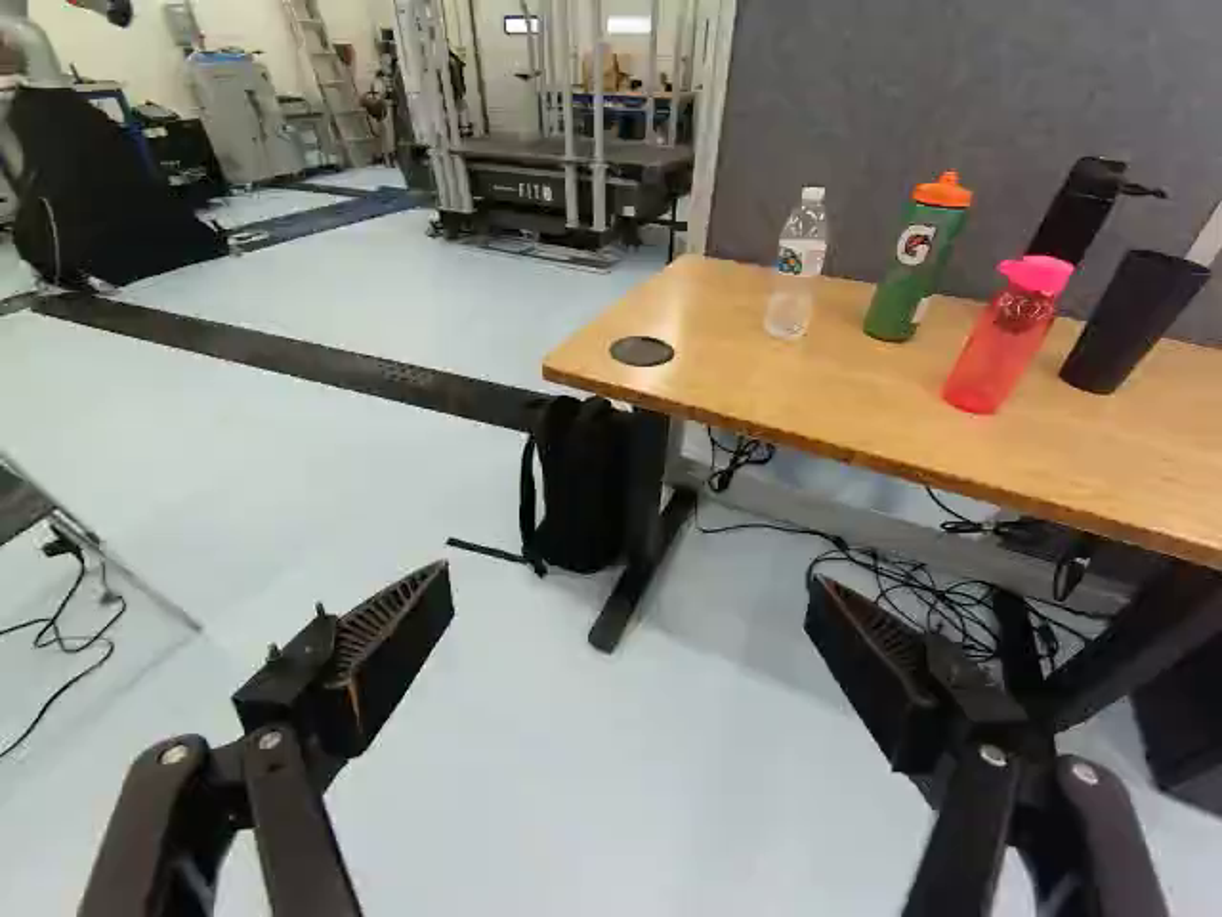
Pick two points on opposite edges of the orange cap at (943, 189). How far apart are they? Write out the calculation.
Physical size ≈ 6.2 cm
Edges: (915, 189), (965, 189)
Size in pixels = 965 − 915 = 50 px
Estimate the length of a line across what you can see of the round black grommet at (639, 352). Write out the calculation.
Physical size ≈ 8.9 cm
Edges: (610, 352), (673, 352)
Size in pixels = 673 − 610 = 63 px
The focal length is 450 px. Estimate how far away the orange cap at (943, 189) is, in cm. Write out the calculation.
Depth = focal length × physical size / size in pixels = 450 × 6.2 / 50 = 55.8 cm
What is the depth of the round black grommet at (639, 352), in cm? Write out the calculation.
Depth = focal length × physical size / size in pixels = 450 × 8.9 / 63 = 63.6 cm
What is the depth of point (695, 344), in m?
0.675
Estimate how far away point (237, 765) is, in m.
0.100
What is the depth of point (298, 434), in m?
1.558
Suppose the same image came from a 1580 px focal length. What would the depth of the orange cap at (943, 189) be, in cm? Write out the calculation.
Depth = focal length × physical size / size in pixels = 1580 × 6.2 / 50 = 195.9 cm
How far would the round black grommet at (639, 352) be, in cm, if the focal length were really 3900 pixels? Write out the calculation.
Depth = focal length × physical size / size in pixels = 3900 × 8.9 / 63 = 551.0 cm
